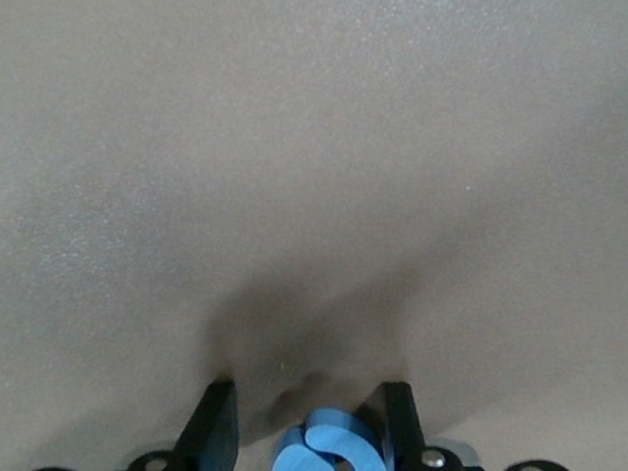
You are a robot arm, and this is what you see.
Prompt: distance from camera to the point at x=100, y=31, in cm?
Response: I'd say 13.8cm.

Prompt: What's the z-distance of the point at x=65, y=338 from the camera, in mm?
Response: About 158mm.

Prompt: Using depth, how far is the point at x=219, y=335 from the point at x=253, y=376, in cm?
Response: Approximately 1.5cm.

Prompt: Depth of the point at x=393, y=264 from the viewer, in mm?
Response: It's 148mm away.

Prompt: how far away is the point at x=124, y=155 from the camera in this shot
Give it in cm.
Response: Looks like 14.5cm.

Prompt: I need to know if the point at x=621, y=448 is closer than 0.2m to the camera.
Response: Yep.

